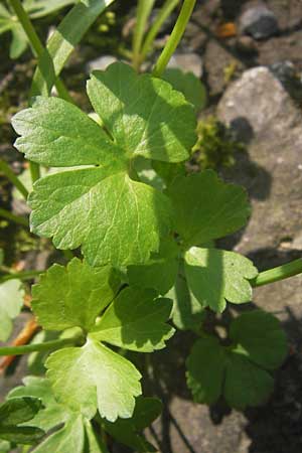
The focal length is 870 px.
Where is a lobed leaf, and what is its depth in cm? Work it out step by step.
Position in the image: (101, 215)
Endpoints: (29, 199), (168, 231)
Apparent size = √((168 − 29)² + (231 − 199)²) = 143 px
Actual size ≈ 4.4 cm
Distance from the camera = focal length × actual size ÷ apparent size = 870 × 4.4 ÷ 143 = 26.8 cm
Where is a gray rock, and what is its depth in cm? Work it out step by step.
Position in the image: (259, 22)
Endpoints: (240, 18), (278, 26)
Apparent size = √((278 − 240)² + (26 − 18)²) = 39 px
Actual size ≈ 1.8 cm
Distance from the camera = focal length × actual size ÷ apparent size = 870 × 1.8 ÷ 39 = 40.2 cm
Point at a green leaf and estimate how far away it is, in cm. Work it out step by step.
Position in the image: (109, 184)
Endpoints: (87, 259), (129, 67)
Apparent size = √((129 − 87)² + (259 − 67)²) = 197 px
Actual size ≈ 6.2 cm
Distance from the camera = focal length × actual size ÷ apparent size = 870 × 6.2 ÷ 197 = 27.4 cm
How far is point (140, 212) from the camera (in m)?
0.274
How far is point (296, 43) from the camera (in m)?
0.388
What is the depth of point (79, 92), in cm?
39.9
